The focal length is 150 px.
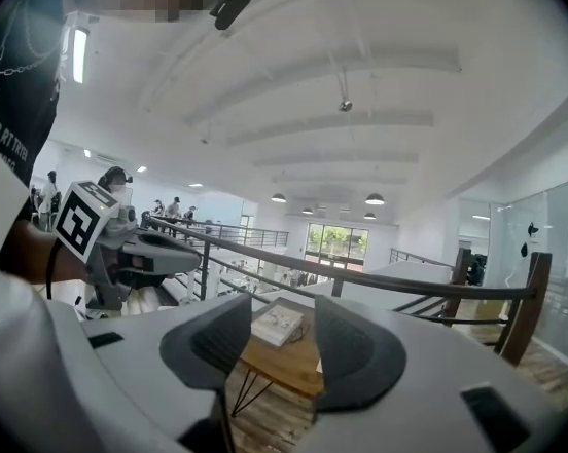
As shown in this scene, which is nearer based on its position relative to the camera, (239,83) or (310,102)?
(239,83)

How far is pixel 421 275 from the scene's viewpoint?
1.842 m

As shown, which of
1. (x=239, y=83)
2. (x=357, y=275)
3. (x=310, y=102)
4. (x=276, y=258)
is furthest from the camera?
(x=310, y=102)

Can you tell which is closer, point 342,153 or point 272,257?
point 272,257

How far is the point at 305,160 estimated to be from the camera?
16.428ft

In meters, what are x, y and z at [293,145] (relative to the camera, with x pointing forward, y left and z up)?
(4.438, -0.307, 2.514)

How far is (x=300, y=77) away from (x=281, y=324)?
3141 millimetres

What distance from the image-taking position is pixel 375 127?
2.912m

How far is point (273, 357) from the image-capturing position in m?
0.522

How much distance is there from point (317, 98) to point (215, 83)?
2.046 meters

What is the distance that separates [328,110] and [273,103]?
1.228m

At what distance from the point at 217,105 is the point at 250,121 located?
1017 mm

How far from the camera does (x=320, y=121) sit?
323.1cm

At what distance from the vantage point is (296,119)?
3315 millimetres

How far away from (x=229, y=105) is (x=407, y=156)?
4838mm

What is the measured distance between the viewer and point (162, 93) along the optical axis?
2154mm

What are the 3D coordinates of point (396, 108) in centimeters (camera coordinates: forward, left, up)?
(219.4, -225.5, 232.1)

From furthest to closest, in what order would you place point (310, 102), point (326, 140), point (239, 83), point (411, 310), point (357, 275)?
point (326, 140)
point (310, 102)
point (239, 83)
point (411, 310)
point (357, 275)

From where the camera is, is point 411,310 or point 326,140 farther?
point 326,140

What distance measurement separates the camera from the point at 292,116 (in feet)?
10.555

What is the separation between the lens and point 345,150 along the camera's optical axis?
4262mm

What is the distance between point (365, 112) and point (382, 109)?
1.169 feet

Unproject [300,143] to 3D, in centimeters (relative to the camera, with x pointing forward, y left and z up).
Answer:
(427.2, -51.4, 249.5)
